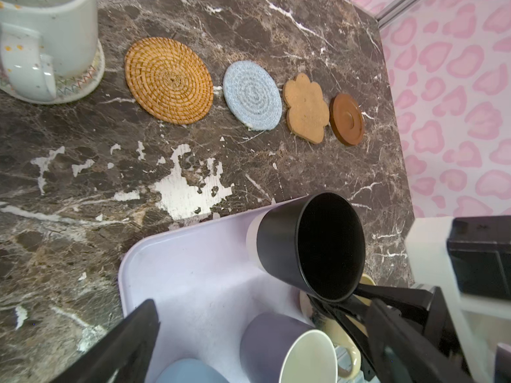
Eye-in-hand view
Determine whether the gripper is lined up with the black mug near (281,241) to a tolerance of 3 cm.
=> no
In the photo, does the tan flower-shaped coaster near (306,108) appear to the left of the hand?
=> no
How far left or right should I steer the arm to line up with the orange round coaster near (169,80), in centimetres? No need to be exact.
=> 11 cm to the left
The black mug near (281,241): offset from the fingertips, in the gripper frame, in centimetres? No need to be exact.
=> 2 cm to the right, 4 cm down, 9 cm forward
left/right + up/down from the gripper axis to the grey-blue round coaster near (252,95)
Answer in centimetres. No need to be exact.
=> 1 cm to the left, 5 cm up
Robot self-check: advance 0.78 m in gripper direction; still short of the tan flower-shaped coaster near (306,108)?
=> no
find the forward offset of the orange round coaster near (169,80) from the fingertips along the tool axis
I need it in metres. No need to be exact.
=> about 0.24 m
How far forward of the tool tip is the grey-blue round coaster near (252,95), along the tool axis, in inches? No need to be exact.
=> about 12 in
